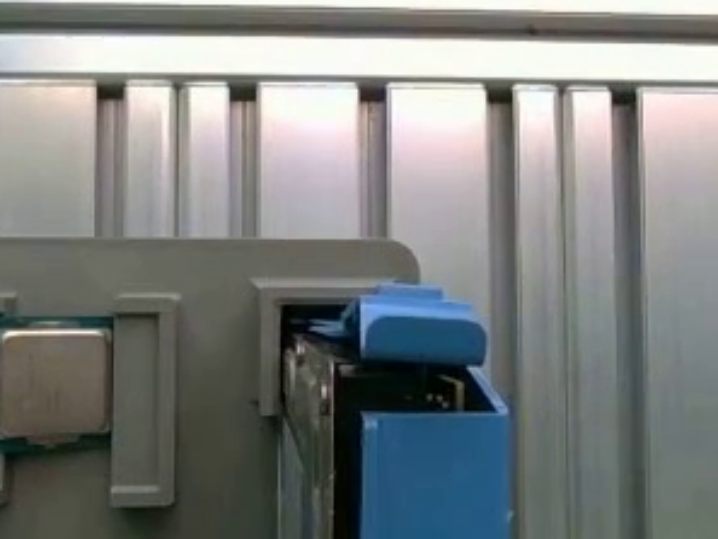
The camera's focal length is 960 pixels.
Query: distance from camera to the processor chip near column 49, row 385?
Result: approx. 25.8 centimeters
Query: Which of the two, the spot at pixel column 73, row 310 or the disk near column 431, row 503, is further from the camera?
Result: the spot at pixel column 73, row 310
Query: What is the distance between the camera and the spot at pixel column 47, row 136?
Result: approx. 27.7 centimeters
